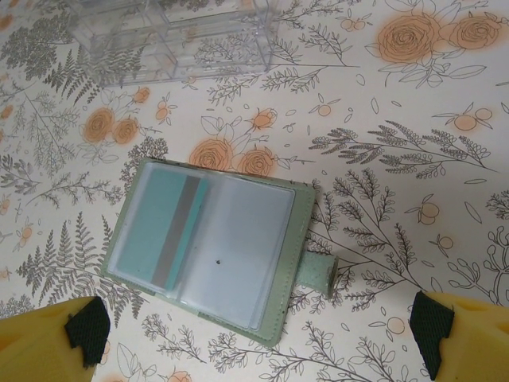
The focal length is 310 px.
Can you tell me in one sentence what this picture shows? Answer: A pale green card holder with clear pockets lies on a white surface printed with orange flowers and grey leaves, with a clear plastic container behind it and yellow gripper fingers at the bottom corners.
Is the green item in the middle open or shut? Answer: It is lying open.
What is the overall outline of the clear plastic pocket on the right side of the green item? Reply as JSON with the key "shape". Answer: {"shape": "rectangle"}
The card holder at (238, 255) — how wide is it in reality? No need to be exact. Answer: Close to 104 millimetres.
